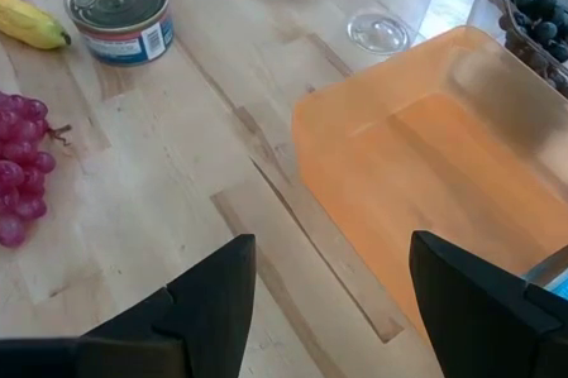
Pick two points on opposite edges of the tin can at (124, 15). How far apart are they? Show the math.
Physical size ~ 7.6 cm
Edge pixels: (75, 23), (167, 10)
Size in pixels = sqrt((167 - 75)**2 + (23 - 10)**2) = 93 px
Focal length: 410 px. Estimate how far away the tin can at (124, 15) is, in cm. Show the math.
Distance = focal length * physical size / size in pixels = 410 * 7.6 / 93 = 33.5 cm
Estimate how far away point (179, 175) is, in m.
0.317
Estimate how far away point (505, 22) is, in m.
0.316
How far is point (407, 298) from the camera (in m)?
0.282
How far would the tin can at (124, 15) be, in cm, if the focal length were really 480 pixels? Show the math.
Distance = focal length * physical size / size in pixels = 480 * 7.6 / 93 = 39.2 cm
